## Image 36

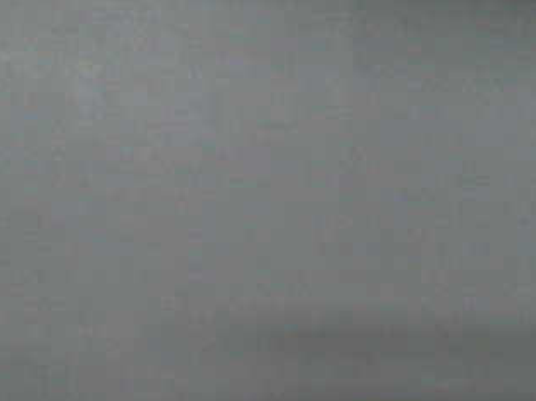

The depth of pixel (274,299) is 56.9 centimeters.
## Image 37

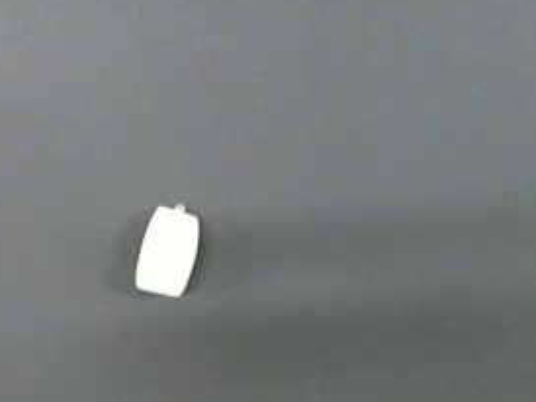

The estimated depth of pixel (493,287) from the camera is 62.6 centimeters.
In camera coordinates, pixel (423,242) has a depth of 61.0 centimeters.
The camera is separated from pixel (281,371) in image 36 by 57.3 centimeters.
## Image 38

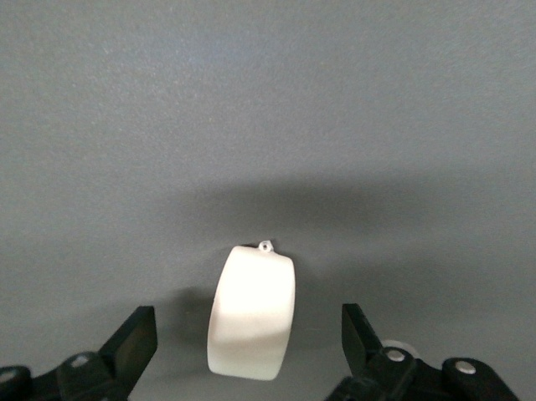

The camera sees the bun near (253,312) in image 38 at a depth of 14.5 centimeters.
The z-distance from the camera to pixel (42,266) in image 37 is 55.9 centimeters.
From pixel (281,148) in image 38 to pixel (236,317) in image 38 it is 8.6 centimeters.
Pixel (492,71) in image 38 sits 16.8 centimeters from the camera.
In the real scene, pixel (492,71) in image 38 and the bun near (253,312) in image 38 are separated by 17.2 centimeters, point to point.
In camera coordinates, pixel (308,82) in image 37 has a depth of 57.3 centimeters.
